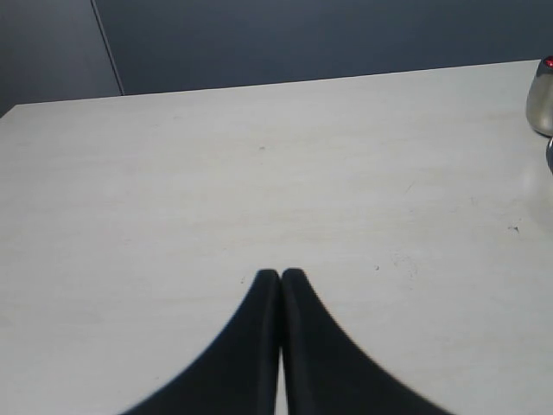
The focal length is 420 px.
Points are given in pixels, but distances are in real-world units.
<question>From point x=516, y=126, how far is point x=66, y=59?</question>
<answer>It's about 87 centimeters.</answer>
<question>Based on this photo, what's the distance between point x=368, y=61 and point x=440, y=158?</question>
<answer>They're about 53 centimeters apart.</answer>
<question>How far is it from point x=492, y=41 over to point x=492, y=313?</question>
<answer>Straight line: 80 centimeters.</answer>
<question>depth check: point x=492, y=313 vs point x=66, y=59, which is farther</question>
<answer>Probably point x=66, y=59.</answer>
<question>How far does the camera sit from point x=516, y=126?</question>
<answer>About 53 centimeters from the camera.</answer>
<question>At what distance from the camera does point x=524, y=335 appear?</question>
<answer>That's 29 centimeters.</answer>
